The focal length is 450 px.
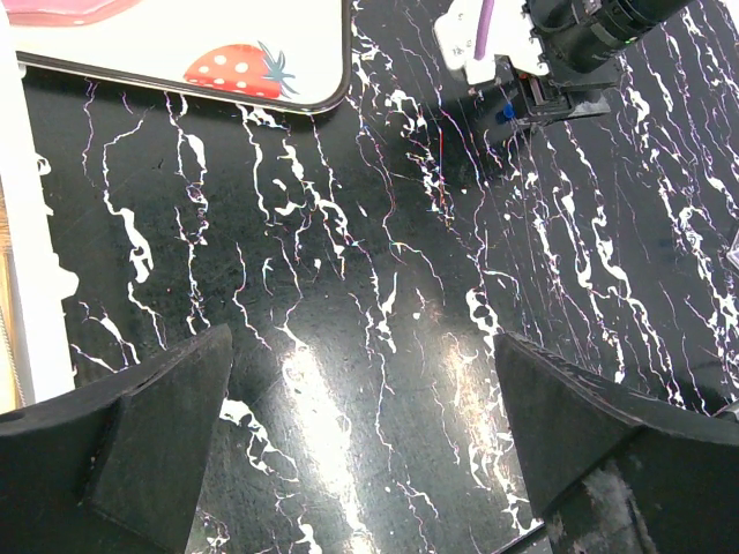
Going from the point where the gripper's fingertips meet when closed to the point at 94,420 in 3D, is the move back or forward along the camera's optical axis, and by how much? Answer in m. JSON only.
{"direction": "back", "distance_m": 0.076}

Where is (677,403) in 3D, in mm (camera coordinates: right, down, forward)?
(310, 124, 451)

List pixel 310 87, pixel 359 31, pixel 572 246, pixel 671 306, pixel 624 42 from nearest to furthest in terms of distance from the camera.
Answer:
pixel 624 42, pixel 310 87, pixel 359 31, pixel 572 246, pixel 671 306

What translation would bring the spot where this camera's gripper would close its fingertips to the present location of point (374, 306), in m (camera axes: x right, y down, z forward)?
(0.005, 0.001, 0.207)

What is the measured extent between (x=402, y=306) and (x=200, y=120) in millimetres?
210

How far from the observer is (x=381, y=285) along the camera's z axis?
36.1 cm

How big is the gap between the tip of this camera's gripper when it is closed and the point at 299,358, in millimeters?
189

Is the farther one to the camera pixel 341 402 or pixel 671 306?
pixel 671 306

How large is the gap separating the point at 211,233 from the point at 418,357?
7.22 inches

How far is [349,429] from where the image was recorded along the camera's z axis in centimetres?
33.0

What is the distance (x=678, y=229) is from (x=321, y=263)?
1.371 feet

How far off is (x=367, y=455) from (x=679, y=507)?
288 millimetres

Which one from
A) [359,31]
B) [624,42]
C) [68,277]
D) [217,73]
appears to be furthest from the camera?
[359,31]

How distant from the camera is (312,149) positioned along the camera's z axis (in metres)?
0.364

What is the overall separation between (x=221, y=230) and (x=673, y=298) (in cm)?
46.4

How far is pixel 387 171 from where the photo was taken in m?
0.385

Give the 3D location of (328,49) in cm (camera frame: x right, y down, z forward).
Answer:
(-3.6, -19.5, 37.5)

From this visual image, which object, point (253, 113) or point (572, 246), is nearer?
point (253, 113)

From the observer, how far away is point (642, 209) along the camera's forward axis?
0.489m

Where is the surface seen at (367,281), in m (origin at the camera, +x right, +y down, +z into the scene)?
(-0.003, 0.000, 0.358)

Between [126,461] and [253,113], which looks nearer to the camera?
[126,461]

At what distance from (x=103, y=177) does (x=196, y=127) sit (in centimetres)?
7.5

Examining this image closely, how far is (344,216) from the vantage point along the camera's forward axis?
1.189ft

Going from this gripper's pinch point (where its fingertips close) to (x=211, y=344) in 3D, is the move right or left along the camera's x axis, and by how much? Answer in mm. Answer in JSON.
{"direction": "left", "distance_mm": 43}

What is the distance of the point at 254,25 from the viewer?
36.3 centimetres

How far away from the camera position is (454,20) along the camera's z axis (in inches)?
12.10

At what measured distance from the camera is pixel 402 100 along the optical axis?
405 millimetres
